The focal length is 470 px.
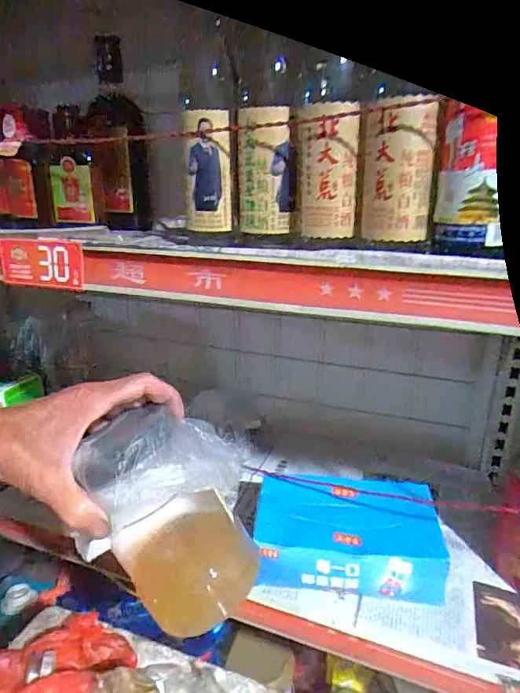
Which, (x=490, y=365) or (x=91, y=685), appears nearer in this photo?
(x=91, y=685)

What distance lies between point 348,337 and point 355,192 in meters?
0.28

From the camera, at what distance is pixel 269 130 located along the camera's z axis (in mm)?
441

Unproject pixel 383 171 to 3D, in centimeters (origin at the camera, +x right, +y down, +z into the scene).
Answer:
(10.8, -15.3, 40.8)

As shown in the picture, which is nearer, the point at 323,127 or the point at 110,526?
the point at 110,526

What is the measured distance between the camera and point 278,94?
1.668ft

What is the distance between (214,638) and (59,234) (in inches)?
22.23

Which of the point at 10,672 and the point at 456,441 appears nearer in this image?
the point at 10,672

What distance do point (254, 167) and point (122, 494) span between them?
1.085ft

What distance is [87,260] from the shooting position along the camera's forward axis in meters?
0.40

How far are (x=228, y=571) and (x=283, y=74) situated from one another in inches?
18.74

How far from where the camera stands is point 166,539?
38.8 centimetres

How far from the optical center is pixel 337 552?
0.46m

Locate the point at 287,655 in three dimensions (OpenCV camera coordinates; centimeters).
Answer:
(3.6, 41.4, 62.6)

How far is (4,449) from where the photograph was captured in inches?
11.81

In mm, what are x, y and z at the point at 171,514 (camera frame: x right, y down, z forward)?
(-78, 148, 412)

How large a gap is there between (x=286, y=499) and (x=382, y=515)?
0.346ft

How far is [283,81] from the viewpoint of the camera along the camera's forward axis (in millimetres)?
492

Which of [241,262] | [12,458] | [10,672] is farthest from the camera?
[10,672]

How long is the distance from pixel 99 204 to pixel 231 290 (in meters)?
0.39

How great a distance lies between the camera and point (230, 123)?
461mm

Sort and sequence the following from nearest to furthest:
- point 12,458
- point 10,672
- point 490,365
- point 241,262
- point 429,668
point 12,458 → point 241,262 → point 429,668 → point 10,672 → point 490,365

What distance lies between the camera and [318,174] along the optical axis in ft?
1.42
